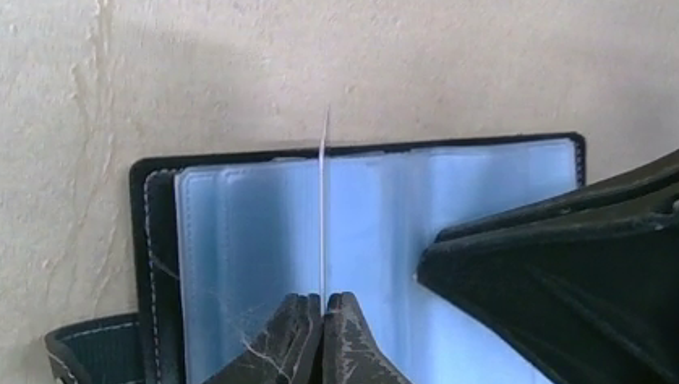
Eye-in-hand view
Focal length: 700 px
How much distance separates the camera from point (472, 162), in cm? In camera coordinates, point (472, 162) has a depth of 22.3 cm.
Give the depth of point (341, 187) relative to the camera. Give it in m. Along the camera's viewing axis, point (341, 187) is 0.203 m out.
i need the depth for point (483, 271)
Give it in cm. The z-distance from the camera to point (483, 271) is 19.9 cm.
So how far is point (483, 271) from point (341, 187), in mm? Between point (483, 271) and point (341, 187), the distance is 48 mm.
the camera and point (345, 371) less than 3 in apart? Nope
